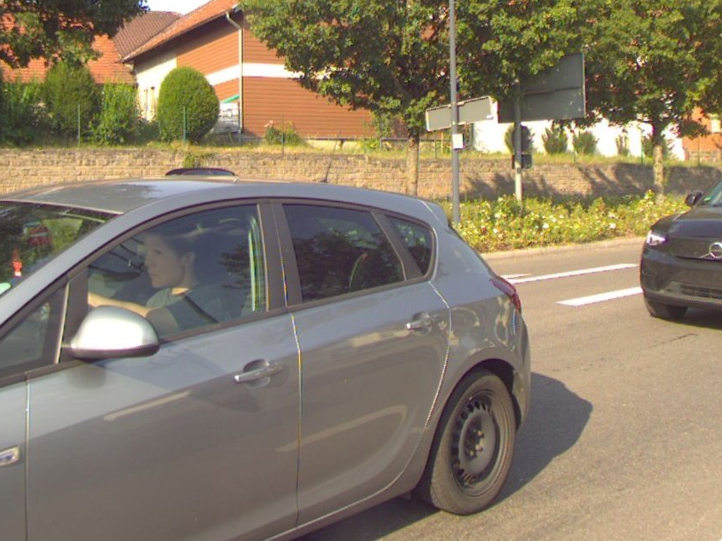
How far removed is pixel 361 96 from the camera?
20.0 metres

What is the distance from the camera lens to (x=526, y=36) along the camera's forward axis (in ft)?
53.8

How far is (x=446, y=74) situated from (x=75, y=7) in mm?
10375

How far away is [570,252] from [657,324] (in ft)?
23.8

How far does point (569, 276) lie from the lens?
40.5 feet

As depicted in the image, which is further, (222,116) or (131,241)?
(222,116)

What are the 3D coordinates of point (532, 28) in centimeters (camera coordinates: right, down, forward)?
(326, -450, 1648)

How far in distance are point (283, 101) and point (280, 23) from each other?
1350 cm

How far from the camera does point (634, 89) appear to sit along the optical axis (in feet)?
77.8

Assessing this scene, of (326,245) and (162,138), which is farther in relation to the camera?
(162,138)

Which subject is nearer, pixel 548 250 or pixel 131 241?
pixel 131 241

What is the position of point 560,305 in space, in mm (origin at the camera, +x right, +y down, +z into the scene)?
(2138, 346, 9771)

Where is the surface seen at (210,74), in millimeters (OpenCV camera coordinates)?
(-5950, -7404, 32382)

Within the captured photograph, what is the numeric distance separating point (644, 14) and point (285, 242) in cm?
2186

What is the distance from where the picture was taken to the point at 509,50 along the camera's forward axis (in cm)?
1672

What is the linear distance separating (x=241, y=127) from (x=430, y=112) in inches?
581

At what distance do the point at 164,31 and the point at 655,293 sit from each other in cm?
3443

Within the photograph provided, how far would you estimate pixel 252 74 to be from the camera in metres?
29.7

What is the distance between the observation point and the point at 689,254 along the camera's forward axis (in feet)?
27.7

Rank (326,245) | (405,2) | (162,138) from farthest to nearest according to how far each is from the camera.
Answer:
(162,138)
(405,2)
(326,245)

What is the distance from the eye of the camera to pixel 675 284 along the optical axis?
860 cm

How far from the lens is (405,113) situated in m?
18.1

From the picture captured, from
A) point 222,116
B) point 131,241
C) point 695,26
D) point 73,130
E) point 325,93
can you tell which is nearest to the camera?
point 131,241
